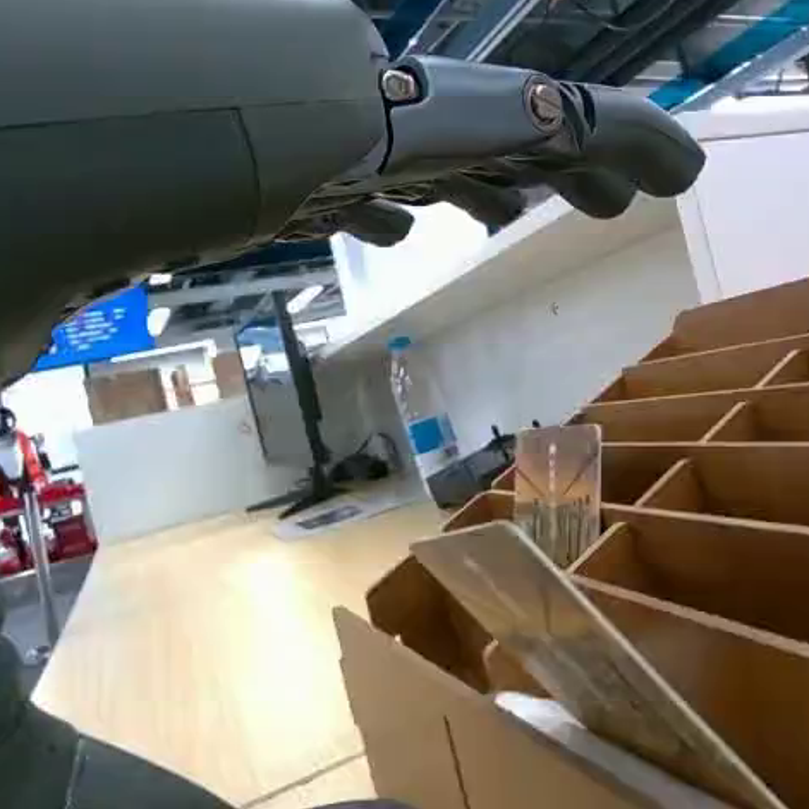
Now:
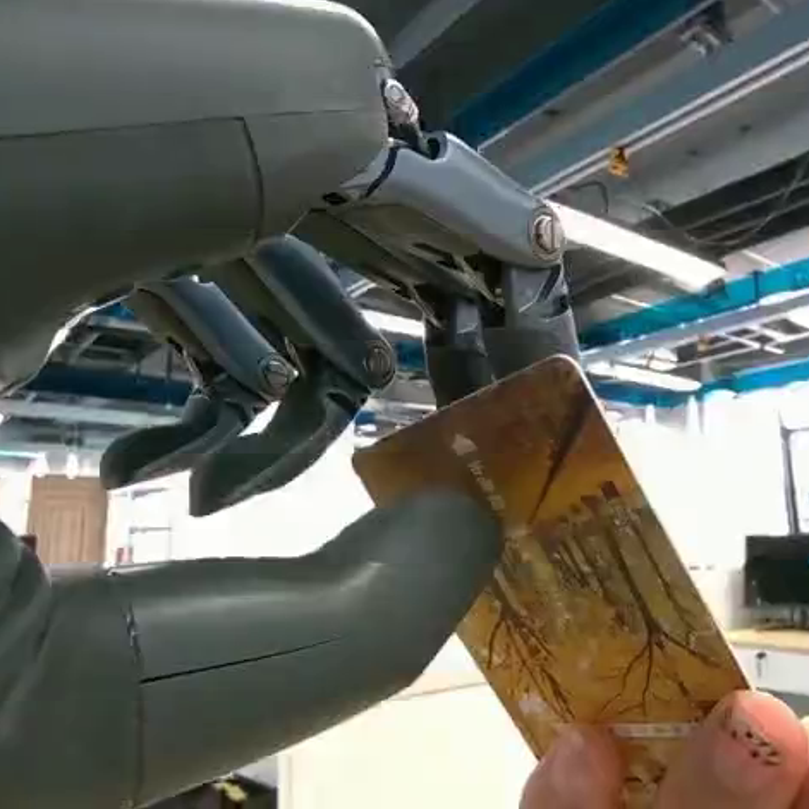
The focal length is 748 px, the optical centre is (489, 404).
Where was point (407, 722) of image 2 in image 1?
[784, 152]
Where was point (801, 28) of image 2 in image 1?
out of view
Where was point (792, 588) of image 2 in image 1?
out of view
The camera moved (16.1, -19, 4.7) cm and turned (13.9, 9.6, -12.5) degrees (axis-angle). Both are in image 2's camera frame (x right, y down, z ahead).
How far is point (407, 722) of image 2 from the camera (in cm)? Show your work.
Same point in image 1: (784, 152)
Lens distortion: small
Without the rotation = (784, 152) rotated by (-13.9, -9.6, 12.5) degrees = (663, 399)
Parallax in y = 399 - 722 = -323 px
Pixels from centre = 399 - 404 = -5 px
Depth = (focal length * move down - pixels from centre * move ahead) / parallax = (748 * (-19) - (-5) * 4.7) / (-323) = (-14212 - (-23.5)) / (-323) = -14188.5 / (-323) = 43.9 cm
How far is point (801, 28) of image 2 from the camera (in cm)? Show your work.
Same point in image 1: out of view, so can't triangulate
Depth ≈ 236.1 cm
